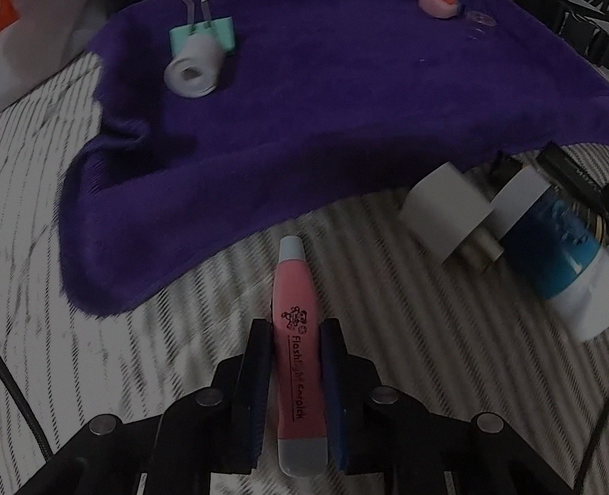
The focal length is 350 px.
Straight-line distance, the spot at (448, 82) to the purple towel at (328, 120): 9.2 cm.
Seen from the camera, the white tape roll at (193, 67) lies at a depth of 16.8 cm.
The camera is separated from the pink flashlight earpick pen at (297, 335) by 11.3 cm.
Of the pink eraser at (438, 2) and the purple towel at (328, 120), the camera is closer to the purple towel.
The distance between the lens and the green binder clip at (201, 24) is 19.1 cm.
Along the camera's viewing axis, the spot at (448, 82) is 19.2 cm out.
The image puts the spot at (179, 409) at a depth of 7.0 cm.
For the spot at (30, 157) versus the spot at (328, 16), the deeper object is the spot at (328, 16).
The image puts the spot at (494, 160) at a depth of 16.1 cm.
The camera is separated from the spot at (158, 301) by 13.4 cm.
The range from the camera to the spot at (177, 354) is 12.4 cm.
